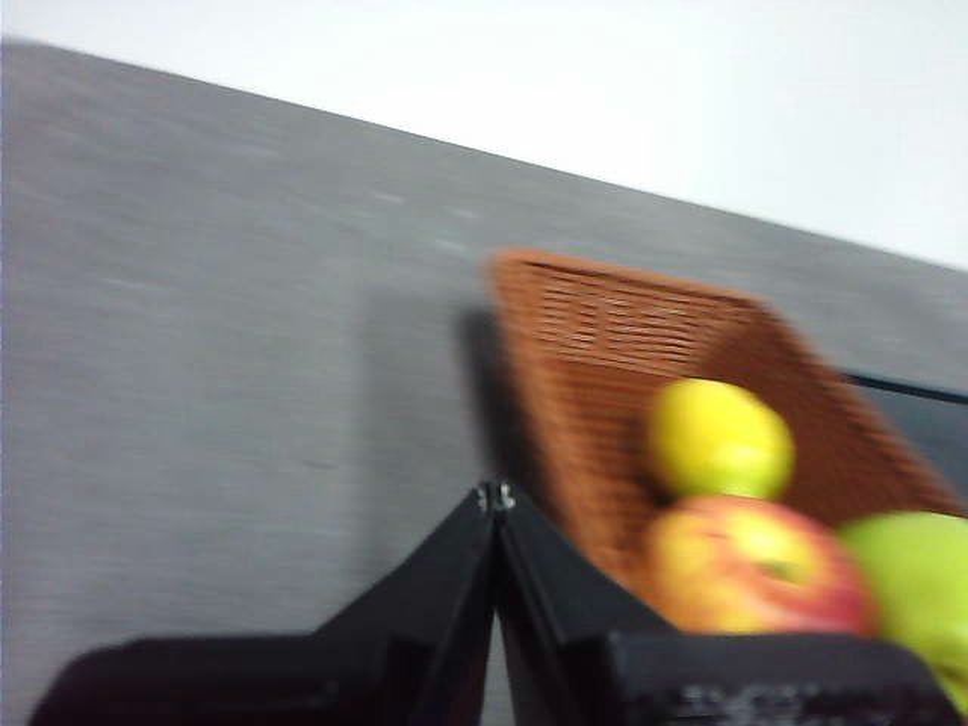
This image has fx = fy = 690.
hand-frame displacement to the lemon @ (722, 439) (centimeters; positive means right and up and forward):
9.8, -6.3, 15.2
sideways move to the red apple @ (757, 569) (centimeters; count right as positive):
8.3
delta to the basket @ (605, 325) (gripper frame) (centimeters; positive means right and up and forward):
6.7, -5.2, 28.4
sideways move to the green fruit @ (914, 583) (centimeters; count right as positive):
14.2
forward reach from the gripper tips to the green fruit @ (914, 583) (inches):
3.1
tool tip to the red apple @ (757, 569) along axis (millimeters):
68
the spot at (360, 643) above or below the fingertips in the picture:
below
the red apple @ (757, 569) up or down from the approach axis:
down
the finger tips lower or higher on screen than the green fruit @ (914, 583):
higher
